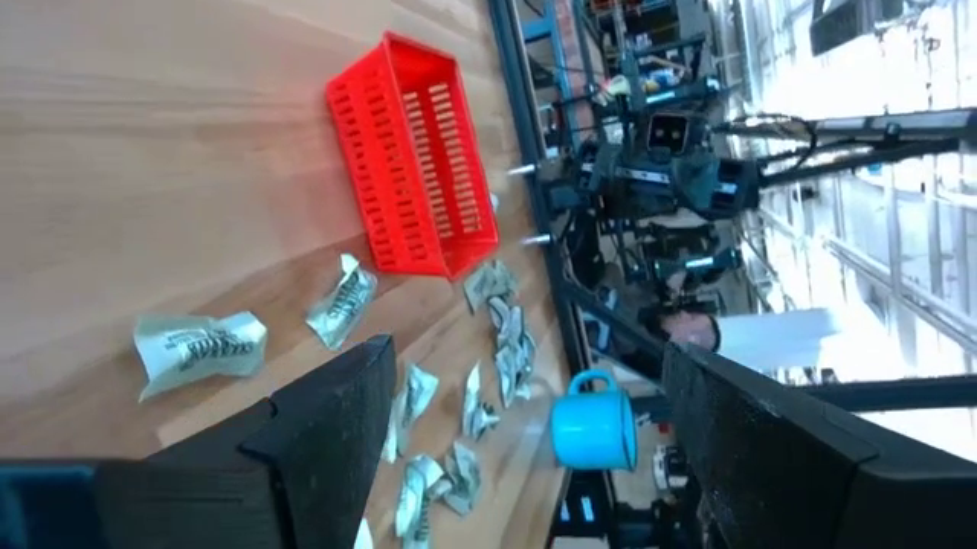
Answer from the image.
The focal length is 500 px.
In the wrist image, what vertical offset does the red basket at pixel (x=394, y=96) have from the end effector's pointing axis (metres)?
up by 0.058 meters
Along the tool's pointing axis, how far past the tip is the red basket (metres)?
about 0.215 meters
How far left or right should I steer the arm to line up with the red basket (metres)?
left by 0.069 meters
